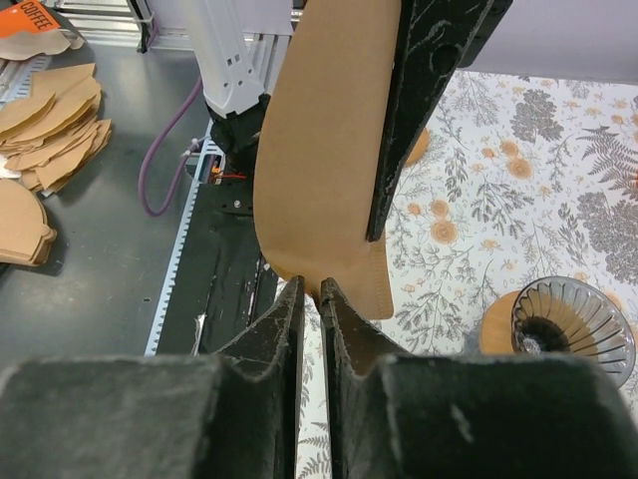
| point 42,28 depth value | 27.8 inches |
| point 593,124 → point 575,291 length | 17.6 inches |
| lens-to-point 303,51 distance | 4.1 inches |
